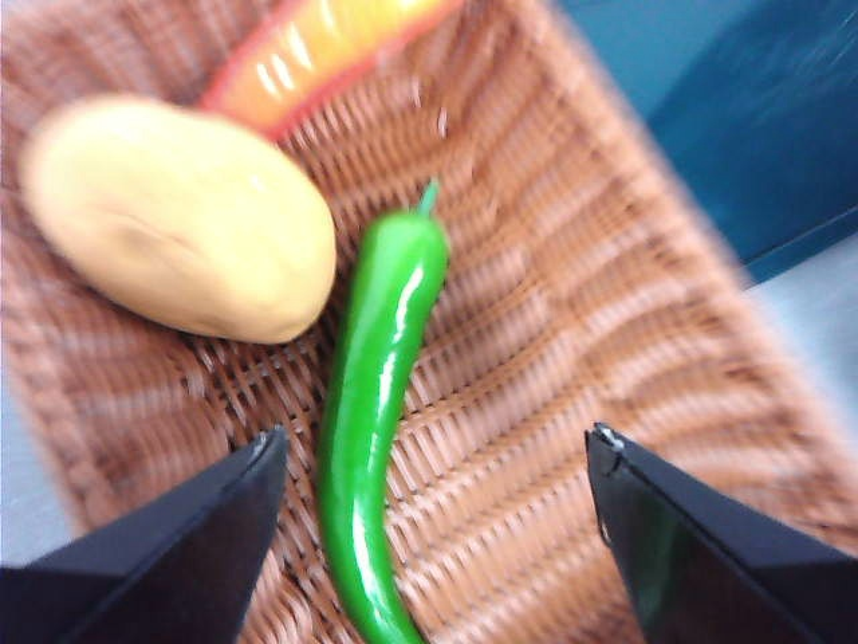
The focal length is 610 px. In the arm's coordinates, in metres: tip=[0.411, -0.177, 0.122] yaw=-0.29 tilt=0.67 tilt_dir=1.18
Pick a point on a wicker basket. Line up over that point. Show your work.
Wicker basket: at (563, 337)
Going straight down, the gripper lands at: (418, 475)
Gap right in the picture ≈ 0.059 m
Gap up in the picture ≈ 0.055 m
Picture right, in the arm's axes = (cos(yaw), sin(yaw)) = (cos(-0.29), sin(-0.29)) = (0.958, -0.286)
Picture up, in the arm's axes = (-sin(yaw), cos(yaw)) = (0.286, 0.958)
Move = gap right * picture right + gap up * picture up = 0.059 * (0.958, -0.286) + 0.055 * (0.286, 0.958) = (0.072, 0.036) m
Goal = tip + move = (0.411, -0.177) + (0.072, 0.036) = (0.483, -0.141) m
Distance to move = sqrt(0.072^2 + 0.036^2) = 0.080 m
Lined up already (within 0.02 m)? 0.080 >= 0.02, so no
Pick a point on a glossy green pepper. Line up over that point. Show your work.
Glossy green pepper: at (377, 404)
Going straight down, the gripper lands at: (418, 475)
Gap right in the picture ≈ -0.015 m
Gap up in the picture ≈ 0.023 m
Picture right, in the arm's axes = (cos(yaw), sin(yaw)) = (cos(-0.29), sin(-0.29)) = (0.958, -0.286)
Picture up, in the arm's axes = (-sin(yaw), cos(yaw)) = (0.286, 0.958)
Move = gap right * picture right + gap up * picture up = -0.015 * (0.958, -0.286) + 0.023 * (0.286, 0.958) = (-0.008, 0.026) m
Goal = tip + move = (0.411, -0.177) + (-0.008, 0.026) = (0.403, -0.151) m
Distance to move = sqrt((-0.008)^2 + 0.026^2) = 0.027 m
Lined up already (within 0.02 m)? 0.027 >= 0.02, so no
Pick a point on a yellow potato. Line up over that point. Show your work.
Yellow potato: at (176, 222)
Going straight down, the gripper lands at: (418, 475)
Gap right in the picture ≈ -0.075 m
Gap up in the picture ≈ 0.068 m
Picture right, in the arm's axes = (cos(yaw), sin(yaw)) = (cos(-0.29), sin(-0.29)) = (0.958, -0.286)
Picture up, in the arm's axes = (-sin(yaw), cos(yaw)) = (0.286, 0.958)
Move = gap right * picture right + gap up * picture up = -0.075 * (0.958, -0.286) + 0.068 * (0.286, 0.958) = (-0.052, 0.087) m
Goal = tip + move = (0.411, -0.177) + (-0.052, 0.087) = (0.359, -0.090) m
Distance to move = sqrt((-0.052)^2 + 0.087^2) = 0.101 m
Lined up already (within 0.02 m)? 0.101 >= 0.02, so no
